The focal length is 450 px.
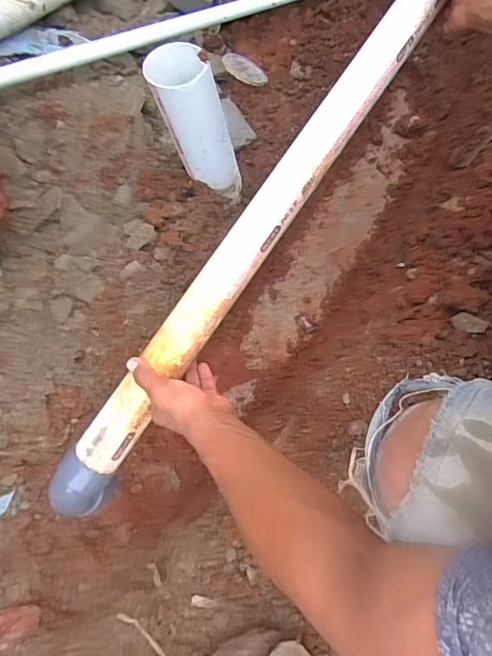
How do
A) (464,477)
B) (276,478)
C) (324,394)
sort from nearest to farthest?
(464,477) → (276,478) → (324,394)

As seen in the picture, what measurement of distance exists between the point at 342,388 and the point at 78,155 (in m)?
0.60

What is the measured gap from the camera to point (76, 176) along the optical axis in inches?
31.06

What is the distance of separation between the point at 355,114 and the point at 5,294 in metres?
0.59

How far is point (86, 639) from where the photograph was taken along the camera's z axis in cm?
72.7

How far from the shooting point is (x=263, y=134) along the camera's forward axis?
895 millimetres

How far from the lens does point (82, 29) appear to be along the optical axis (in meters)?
0.92

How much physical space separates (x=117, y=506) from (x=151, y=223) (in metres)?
0.49

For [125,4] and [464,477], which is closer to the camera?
[464,477]

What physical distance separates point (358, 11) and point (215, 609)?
115.3 centimetres

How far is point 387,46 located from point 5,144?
681 mm

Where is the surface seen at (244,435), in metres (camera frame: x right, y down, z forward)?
(0.004, 0.101, 0.482)

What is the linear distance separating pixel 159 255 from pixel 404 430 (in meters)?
0.59

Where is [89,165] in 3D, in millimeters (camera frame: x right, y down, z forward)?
(-262, -287, 781)

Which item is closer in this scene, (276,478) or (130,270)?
(276,478)

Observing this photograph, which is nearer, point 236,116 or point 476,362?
point 476,362

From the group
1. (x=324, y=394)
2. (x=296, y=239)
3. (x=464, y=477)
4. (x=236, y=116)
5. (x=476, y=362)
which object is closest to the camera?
(x=464, y=477)

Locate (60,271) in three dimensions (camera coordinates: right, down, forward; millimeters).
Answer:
(-292, -105, 781)

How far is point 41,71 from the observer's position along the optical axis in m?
0.82

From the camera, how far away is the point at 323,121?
0.55m

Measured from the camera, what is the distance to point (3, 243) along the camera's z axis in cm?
77.6

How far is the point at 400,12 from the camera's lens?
0.51 metres

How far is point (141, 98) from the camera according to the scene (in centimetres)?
85.0
